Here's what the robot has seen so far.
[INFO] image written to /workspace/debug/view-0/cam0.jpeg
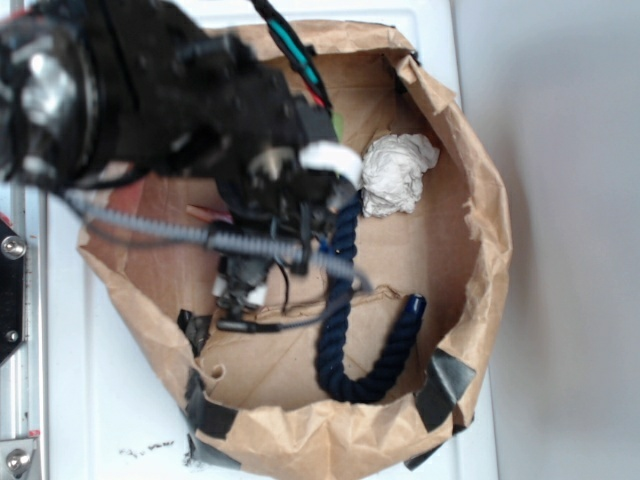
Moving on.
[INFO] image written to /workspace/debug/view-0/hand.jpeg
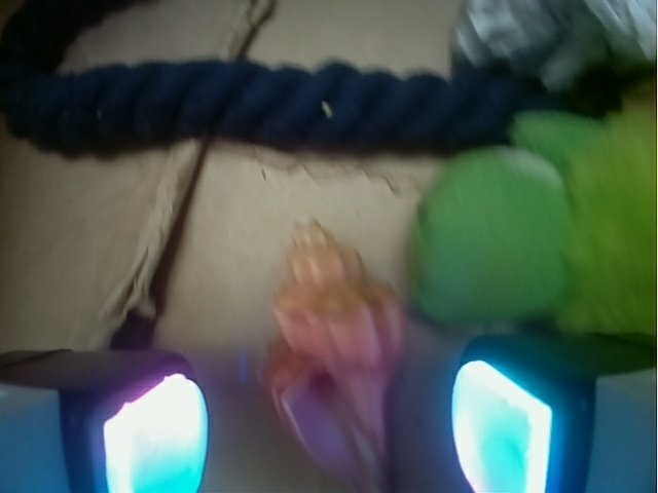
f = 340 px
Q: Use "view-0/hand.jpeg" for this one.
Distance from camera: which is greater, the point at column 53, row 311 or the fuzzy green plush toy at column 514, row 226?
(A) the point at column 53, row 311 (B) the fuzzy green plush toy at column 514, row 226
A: (A) the point at column 53, row 311
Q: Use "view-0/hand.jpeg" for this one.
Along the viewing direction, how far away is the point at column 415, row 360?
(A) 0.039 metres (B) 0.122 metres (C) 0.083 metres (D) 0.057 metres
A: (C) 0.083 metres
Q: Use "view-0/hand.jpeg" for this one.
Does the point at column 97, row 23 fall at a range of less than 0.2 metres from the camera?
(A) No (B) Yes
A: (B) Yes
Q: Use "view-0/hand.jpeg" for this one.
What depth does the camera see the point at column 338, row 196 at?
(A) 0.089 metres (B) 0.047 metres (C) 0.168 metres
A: (A) 0.089 metres
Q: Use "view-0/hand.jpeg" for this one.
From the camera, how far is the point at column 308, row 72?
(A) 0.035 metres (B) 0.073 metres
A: (B) 0.073 metres
